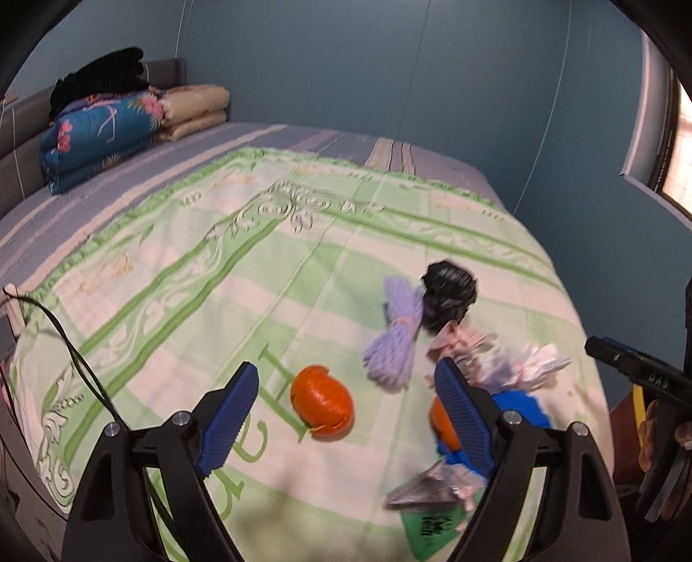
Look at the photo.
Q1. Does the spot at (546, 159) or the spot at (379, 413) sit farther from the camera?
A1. the spot at (546, 159)

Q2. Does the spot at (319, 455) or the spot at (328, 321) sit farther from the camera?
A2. the spot at (328, 321)

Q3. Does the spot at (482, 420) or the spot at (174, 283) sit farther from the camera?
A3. the spot at (174, 283)

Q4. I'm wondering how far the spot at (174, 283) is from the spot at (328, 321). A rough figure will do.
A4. 0.21 metres

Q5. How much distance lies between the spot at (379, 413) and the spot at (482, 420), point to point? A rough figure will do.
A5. 0.17 metres

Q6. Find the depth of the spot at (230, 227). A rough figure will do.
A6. 0.41 metres

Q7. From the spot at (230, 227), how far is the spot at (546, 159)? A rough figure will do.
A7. 1.62 metres

